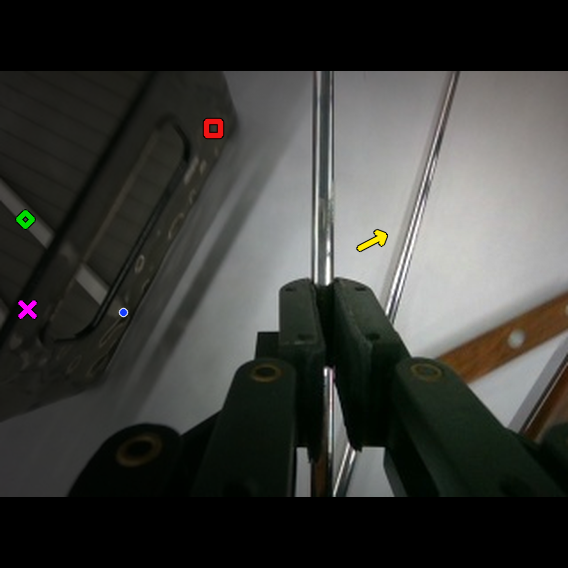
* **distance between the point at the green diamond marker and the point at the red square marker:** 9.9 centimetres.
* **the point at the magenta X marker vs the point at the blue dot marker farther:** The point at the blue dot marker.
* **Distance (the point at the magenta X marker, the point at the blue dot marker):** 5.8 centimetres.
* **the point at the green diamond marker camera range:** 17.9 centimetres.
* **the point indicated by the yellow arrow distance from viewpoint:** 17.4 centimetres.
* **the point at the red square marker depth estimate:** 15.8 centimetres.
